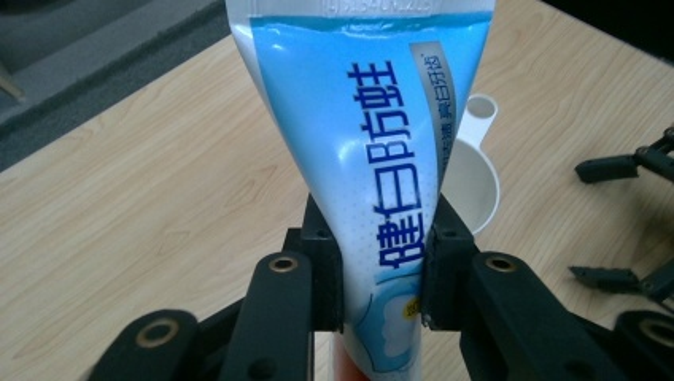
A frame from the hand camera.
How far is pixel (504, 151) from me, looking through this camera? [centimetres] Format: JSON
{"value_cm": 33.1}

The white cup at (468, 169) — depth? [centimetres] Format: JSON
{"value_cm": 23.1}

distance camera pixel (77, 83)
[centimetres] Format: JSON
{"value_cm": 127.0}

